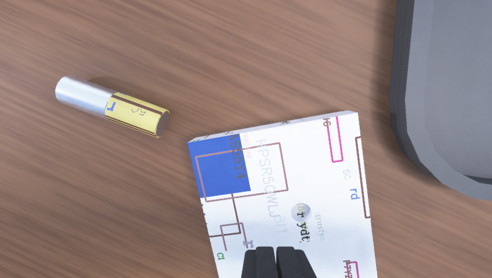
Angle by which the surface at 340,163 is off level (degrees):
0
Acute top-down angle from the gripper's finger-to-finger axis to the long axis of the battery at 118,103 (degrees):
19
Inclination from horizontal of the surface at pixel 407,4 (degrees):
90
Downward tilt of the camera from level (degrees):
78
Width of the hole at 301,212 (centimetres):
1
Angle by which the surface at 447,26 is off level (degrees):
0
